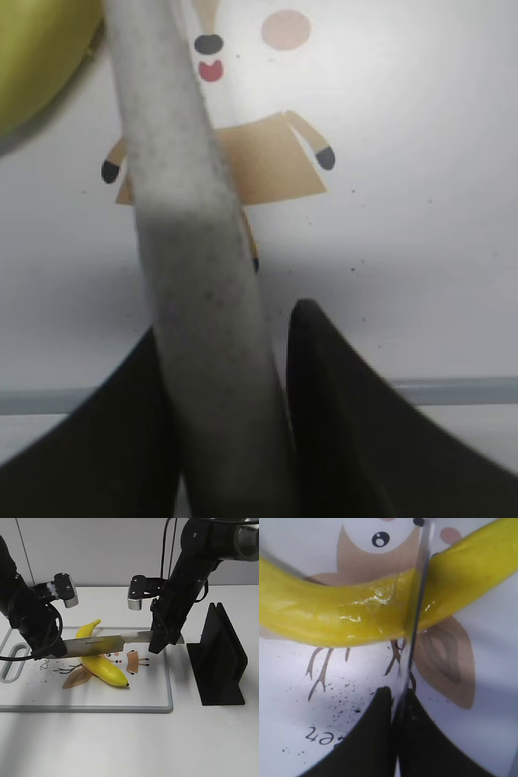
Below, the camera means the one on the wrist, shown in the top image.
In the wrist view, the vertical jog that puts the tool tip in line with the handle @ (178, 182) is 2 inches up.
